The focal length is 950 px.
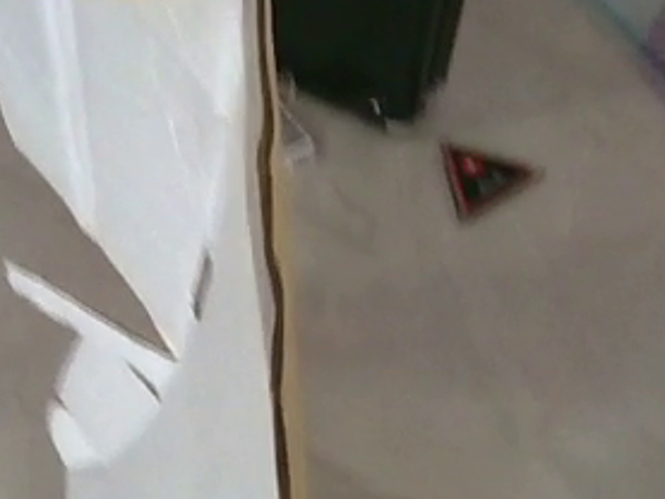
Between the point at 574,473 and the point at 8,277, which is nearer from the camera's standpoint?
the point at 574,473

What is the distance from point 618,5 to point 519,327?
0.313 m

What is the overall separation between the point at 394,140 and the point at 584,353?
193 millimetres

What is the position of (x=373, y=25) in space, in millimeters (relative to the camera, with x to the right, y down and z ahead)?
(23, -134, 587)

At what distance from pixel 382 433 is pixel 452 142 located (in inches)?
8.82

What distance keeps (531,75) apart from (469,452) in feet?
0.987

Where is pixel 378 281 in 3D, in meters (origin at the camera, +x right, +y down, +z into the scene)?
(0.027, 0.021, 0.594)

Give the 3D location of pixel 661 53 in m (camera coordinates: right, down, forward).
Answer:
(0.234, -0.140, 0.740)

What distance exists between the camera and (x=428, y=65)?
61.3 cm

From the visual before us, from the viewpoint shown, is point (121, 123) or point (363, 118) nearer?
point (121, 123)

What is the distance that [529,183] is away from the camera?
0.648 metres

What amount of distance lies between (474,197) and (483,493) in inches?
7.91

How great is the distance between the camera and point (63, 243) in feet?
1.953

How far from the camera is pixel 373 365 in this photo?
0.558m

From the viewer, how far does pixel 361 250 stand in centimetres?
60.7

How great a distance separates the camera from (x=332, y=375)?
552 mm

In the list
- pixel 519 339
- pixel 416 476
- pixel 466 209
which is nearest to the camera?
pixel 416 476

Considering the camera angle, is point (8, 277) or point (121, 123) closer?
point (121, 123)

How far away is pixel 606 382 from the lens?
0.563 meters

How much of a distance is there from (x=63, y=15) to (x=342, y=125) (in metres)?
0.496

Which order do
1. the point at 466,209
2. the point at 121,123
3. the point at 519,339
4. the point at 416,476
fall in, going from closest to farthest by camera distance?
the point at 121,123 < the point at 416,476 < the point at 519,339 < the point at 466,209

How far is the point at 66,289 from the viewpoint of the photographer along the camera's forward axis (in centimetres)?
57.5

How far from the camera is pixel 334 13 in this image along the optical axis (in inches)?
23.49
